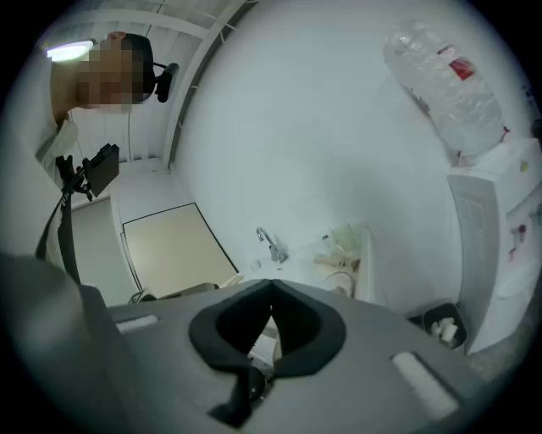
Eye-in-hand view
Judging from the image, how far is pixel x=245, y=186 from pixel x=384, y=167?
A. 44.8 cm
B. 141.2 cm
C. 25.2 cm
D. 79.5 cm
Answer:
D. 79.5 cm
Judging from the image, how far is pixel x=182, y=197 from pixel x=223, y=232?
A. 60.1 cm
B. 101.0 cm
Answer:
B. 101.0 cm
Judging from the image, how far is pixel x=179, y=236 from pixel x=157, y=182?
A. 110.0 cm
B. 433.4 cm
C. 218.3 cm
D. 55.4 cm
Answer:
A. 110.0 cm
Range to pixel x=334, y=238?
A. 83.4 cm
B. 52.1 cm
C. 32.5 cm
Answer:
B. 52.1 cm
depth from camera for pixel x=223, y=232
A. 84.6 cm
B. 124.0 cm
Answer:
B. 124.0 cm
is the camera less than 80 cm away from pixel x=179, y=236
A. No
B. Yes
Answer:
A. No
